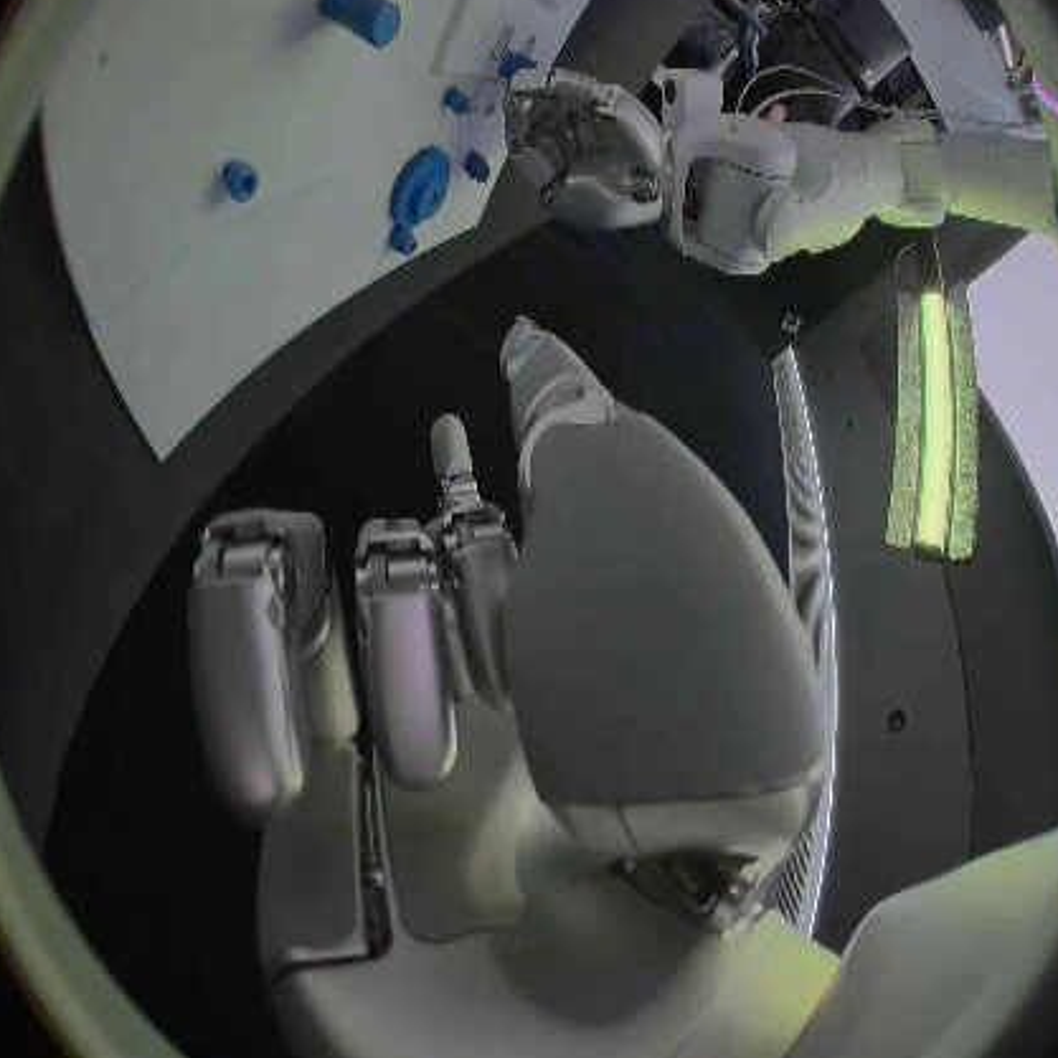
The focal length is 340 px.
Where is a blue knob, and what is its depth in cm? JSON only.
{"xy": [422, 186], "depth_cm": 21.7}
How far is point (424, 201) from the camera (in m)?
0.228
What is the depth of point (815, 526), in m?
1.378
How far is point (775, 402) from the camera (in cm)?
203.7
